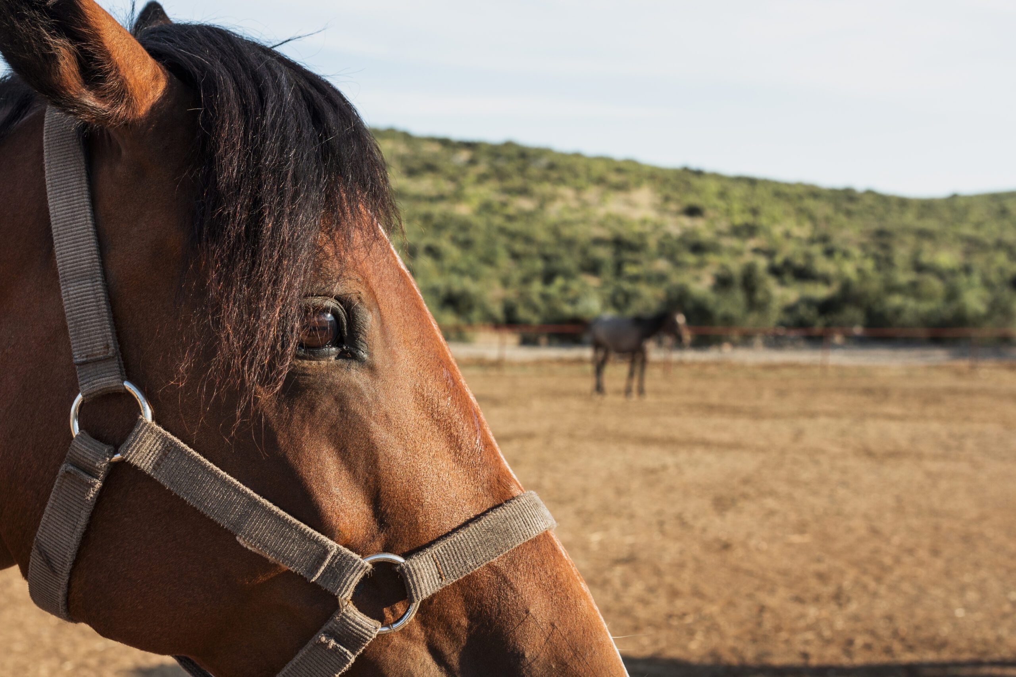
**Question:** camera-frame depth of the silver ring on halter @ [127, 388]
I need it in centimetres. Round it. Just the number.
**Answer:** 64

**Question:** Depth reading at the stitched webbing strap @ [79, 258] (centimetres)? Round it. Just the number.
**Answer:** 65

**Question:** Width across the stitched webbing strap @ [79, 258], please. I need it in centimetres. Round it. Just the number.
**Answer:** 3

